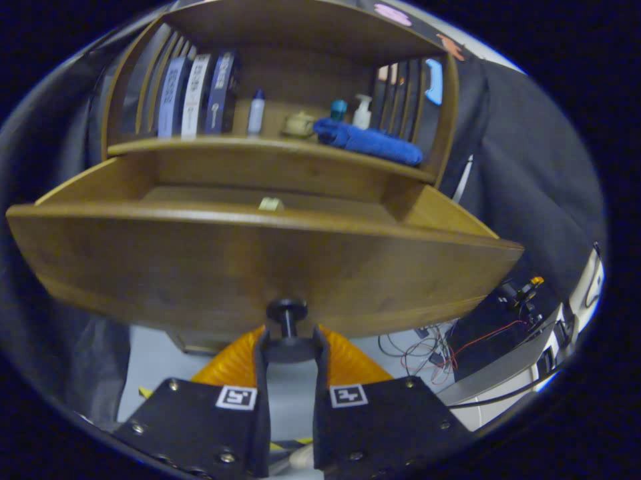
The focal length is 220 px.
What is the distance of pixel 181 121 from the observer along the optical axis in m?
0.328

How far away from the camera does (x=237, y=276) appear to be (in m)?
0.112

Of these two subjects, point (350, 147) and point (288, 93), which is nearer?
point (350, 147)

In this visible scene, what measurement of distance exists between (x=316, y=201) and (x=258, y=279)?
12.66 inches

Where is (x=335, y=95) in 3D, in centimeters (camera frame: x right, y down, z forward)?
(6.1, -47.6, 49.5)

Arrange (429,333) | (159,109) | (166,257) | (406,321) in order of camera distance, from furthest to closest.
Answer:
(429,333)
(159,109)
(406,321)
(166,257)

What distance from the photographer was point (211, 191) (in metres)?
0.363

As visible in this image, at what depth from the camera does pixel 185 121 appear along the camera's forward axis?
0.322 m

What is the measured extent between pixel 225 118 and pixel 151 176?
21.4cm

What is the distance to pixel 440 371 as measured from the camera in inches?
25.07

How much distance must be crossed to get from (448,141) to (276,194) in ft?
1.136

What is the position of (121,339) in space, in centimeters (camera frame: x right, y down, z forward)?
(-60.5, 35.4, 39.0)

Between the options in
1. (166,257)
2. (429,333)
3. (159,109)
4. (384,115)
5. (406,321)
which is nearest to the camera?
(166,257)

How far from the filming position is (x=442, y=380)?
1.951 feet

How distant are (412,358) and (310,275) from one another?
0.844 metres

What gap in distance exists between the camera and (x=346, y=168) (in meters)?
0.410

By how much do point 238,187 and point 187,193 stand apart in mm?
101

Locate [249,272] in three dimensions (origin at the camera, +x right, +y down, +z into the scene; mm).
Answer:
(-38, 20, 112)

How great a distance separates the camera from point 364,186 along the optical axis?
0.445 m

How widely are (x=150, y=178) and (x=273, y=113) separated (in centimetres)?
37.5

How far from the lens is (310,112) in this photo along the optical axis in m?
0.515

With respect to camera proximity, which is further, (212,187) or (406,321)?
(212,187)

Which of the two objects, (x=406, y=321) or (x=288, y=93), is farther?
(x=288, y=93)
